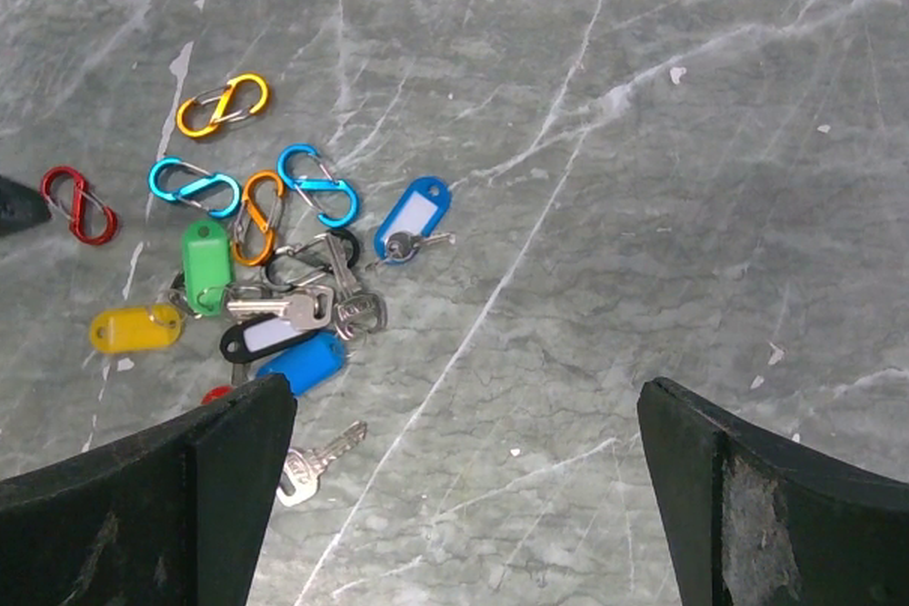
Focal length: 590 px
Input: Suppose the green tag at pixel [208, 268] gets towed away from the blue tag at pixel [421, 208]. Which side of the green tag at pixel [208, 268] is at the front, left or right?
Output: Left.
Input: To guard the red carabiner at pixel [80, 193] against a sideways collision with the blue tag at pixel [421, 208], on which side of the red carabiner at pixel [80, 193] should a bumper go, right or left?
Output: Right.
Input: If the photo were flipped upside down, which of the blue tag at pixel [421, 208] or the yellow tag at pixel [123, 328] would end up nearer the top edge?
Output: The yellow tag.
